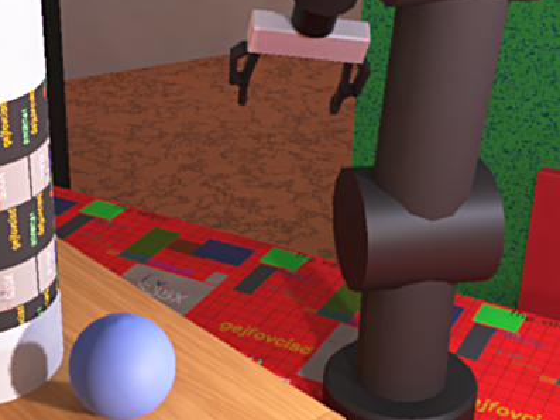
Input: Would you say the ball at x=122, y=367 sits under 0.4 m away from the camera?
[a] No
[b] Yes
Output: a
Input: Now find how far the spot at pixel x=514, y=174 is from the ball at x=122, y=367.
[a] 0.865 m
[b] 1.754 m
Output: b
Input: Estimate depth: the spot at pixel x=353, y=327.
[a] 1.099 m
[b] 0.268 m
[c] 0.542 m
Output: a
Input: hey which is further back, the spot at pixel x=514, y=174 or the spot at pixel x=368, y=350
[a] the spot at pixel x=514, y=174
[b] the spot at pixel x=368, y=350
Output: a
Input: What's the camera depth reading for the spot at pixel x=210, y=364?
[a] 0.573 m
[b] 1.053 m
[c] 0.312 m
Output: a
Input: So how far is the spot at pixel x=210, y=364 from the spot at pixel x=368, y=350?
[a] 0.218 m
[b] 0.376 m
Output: b
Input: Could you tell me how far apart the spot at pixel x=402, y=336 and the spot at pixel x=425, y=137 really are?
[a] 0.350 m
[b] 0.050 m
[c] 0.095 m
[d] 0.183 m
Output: d
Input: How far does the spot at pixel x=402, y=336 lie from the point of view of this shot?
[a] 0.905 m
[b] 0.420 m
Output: a
